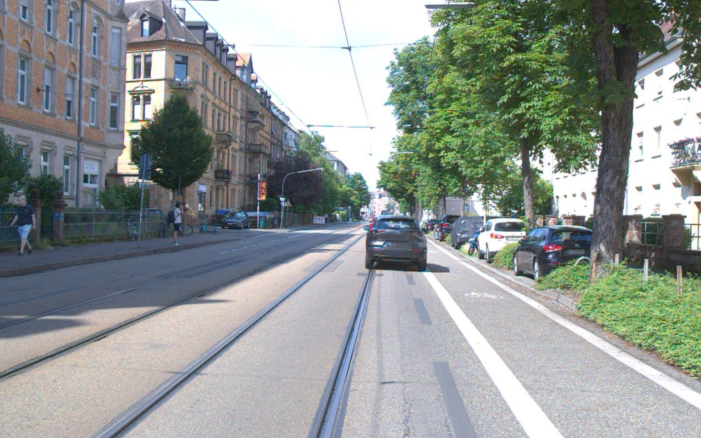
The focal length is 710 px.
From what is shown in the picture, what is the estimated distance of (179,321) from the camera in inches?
380

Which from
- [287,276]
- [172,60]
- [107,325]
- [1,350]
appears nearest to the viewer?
[1,350]

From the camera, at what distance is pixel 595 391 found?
6389 mm

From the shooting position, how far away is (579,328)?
10.3 metres

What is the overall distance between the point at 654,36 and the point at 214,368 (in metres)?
10.2

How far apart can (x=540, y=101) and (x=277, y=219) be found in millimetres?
53752

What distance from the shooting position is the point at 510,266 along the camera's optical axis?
23.0 m

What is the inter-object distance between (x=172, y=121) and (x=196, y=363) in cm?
4336

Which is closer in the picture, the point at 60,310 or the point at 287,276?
the point at 60,310

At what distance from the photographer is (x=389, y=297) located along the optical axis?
1319cm

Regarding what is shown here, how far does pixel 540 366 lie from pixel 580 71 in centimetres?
818

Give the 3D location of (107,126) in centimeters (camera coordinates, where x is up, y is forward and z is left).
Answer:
(538, 4366, 1494)

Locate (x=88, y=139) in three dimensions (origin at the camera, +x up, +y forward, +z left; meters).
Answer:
(4.34, 40.88, 15.07)

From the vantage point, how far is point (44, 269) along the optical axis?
18418 mm

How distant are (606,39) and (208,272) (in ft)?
34.3

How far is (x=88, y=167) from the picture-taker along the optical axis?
41521mm

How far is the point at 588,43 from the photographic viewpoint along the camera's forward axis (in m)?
13.8

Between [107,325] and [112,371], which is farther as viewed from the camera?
[107,325]

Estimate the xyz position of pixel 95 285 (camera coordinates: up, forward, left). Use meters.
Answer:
(-1.25, 14.07, 5.05)

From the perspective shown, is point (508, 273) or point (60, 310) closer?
point (60, 310)

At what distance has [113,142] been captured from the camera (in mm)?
43939

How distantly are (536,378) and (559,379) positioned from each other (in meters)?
0.21

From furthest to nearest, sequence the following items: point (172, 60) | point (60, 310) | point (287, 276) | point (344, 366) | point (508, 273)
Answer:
point (172, 60)
point (508, 273)
point (287, 276)
point (60, 310)
point (344, 366)
